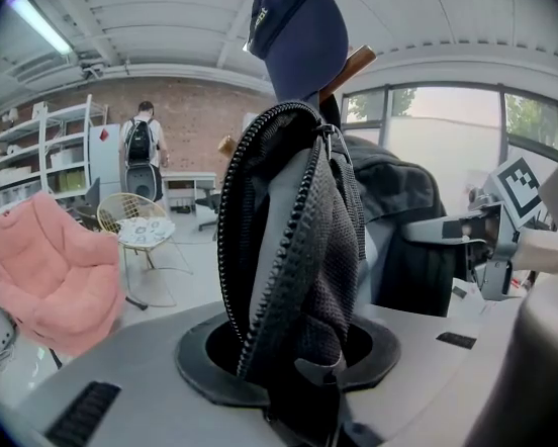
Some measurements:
Input: Which one is more distant from the lens: point 211,162 or point 177,151? Return JSON.
Output: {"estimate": "point 211,162"}
Input: Looking at this photo, what's the depth of point 169,285, in centimetres? Roughly is fine. Return JSON.
Output: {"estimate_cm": 109}
Input: What's the camera's distance to point 187,100, in centimetres? Roughly is fine. Return JSON.
Output: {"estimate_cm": 209}
Input: Which is farther away in this picture, point 272,98 or point 339,93? Return JSON.
Output: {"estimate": "point 272,98"}
Input: Find the depth of point 407,103. Report lengths in centimetres. Roughly is fine. Return JSON.
Output: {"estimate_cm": 150}
Input: Point 272,98 to point 407,103, how far, in centimetres? Roughly is fine. Return JSON.
Output: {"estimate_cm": 263}
